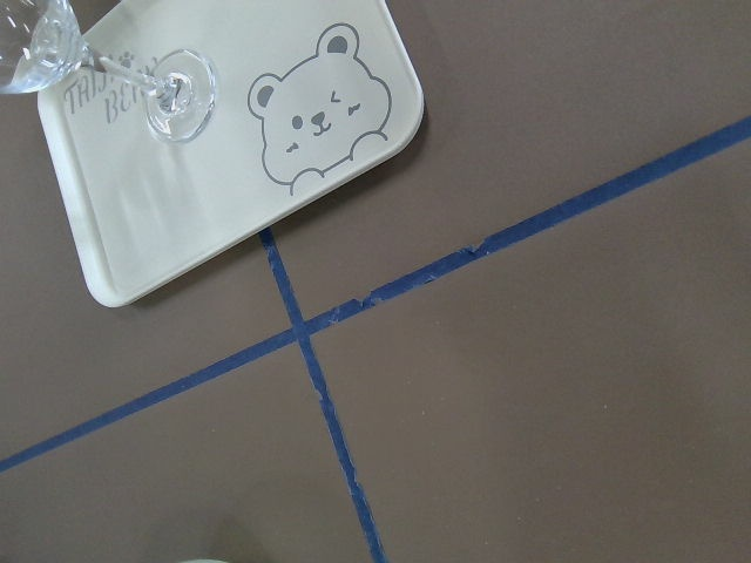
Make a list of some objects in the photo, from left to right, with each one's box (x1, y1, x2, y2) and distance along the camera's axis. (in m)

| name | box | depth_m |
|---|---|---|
| clear wine glass | [0, 0, 216, 142] | 0.296 |
| white tray | [39, 0, 424, 306] | 0.365 |

